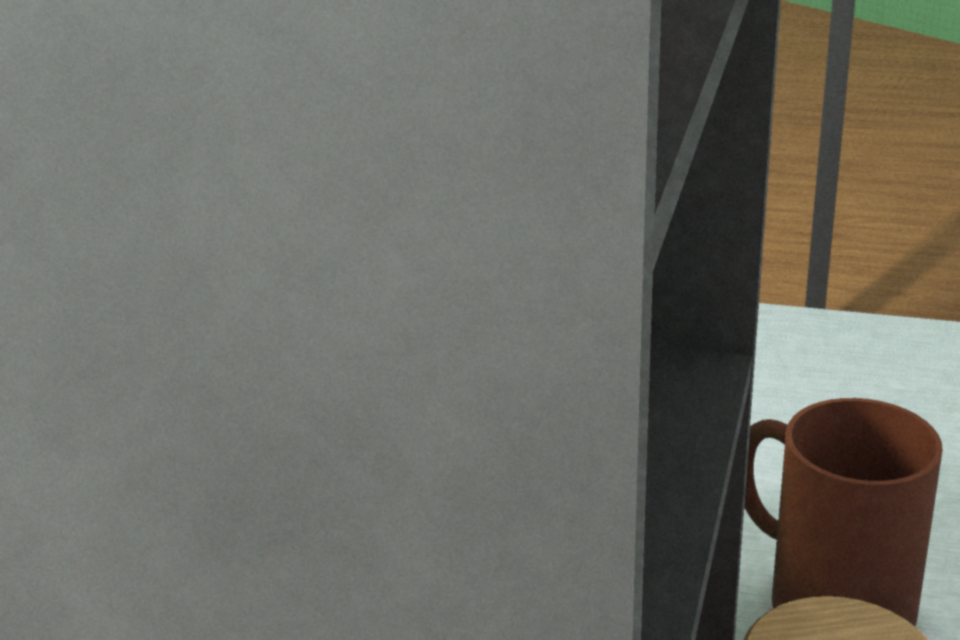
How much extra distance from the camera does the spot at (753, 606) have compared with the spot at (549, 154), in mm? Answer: It's 530 mm deeper.
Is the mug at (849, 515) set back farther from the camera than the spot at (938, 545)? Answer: No.
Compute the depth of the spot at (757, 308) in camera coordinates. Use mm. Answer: It's roughly 620 mm from the lens.
